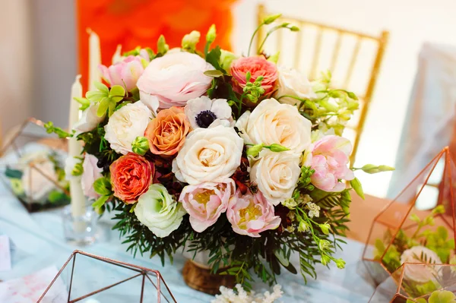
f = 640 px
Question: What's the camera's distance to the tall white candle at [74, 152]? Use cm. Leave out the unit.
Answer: 93.8

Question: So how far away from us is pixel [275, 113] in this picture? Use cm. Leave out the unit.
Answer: 80.1

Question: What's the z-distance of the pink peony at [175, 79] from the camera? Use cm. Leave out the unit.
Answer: 81.5

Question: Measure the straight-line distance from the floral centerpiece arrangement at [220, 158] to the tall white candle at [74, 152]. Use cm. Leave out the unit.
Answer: 27.0

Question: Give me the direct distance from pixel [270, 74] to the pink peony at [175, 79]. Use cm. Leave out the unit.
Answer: 12.6

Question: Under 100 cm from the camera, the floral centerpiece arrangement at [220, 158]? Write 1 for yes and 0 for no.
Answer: 1

